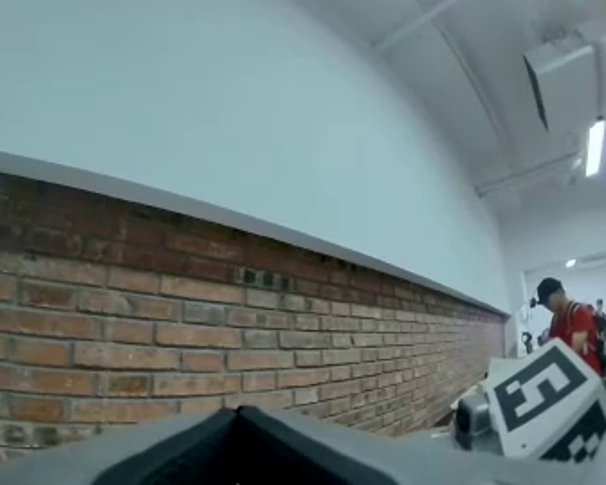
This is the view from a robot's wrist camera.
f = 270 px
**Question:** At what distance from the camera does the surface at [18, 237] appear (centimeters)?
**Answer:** Depth: 36.7 centimeters.

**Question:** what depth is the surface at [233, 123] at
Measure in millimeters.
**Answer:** 665 millimeters.

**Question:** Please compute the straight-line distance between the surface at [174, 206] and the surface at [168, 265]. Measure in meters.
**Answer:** Looks like 0.147 meters.

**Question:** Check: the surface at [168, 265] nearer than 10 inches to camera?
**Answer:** No.

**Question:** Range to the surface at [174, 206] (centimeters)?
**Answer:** Approximately 55.7 centimeters.

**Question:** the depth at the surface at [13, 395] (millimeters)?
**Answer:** 277 millimeters, roughly.

